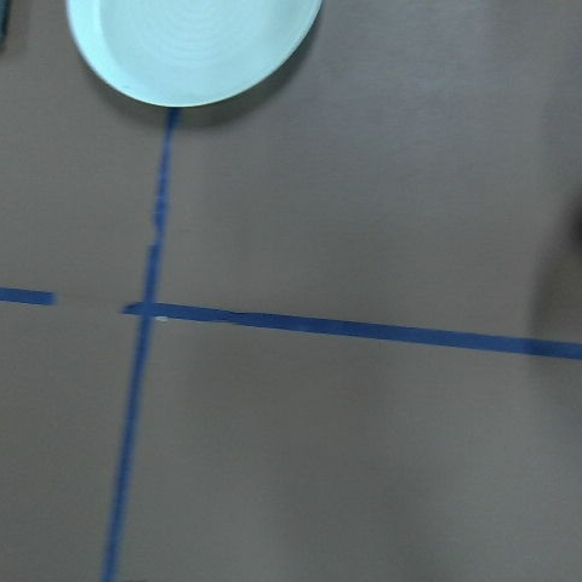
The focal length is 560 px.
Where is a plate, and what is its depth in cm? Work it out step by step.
Location: (171, 53)
Opposite edges: (81, 53), (291, 53)
Apparent span = 291 − 81 = 210 px
Physical span ≈ 15.3 cm
Depth = focal length × physical span / apparent span = 560 × 15.3 / 210 = 40.8 cm
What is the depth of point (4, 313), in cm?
41.9
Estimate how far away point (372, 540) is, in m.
0.361
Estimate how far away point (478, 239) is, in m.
0.361
